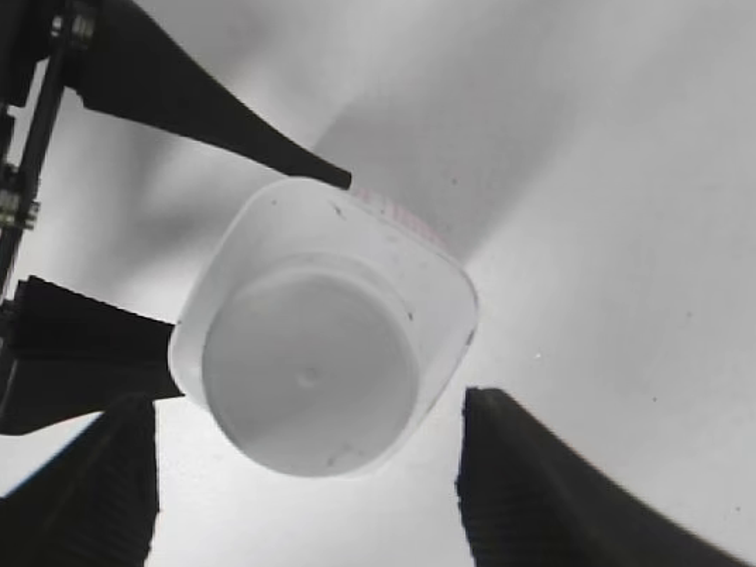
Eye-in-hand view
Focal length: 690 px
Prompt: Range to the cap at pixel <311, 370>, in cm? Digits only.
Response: 12.0

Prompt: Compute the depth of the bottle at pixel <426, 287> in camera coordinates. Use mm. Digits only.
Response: 142

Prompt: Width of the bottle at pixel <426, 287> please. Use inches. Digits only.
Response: 2.2

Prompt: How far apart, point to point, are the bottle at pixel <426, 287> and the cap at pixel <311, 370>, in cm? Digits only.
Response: 3.5

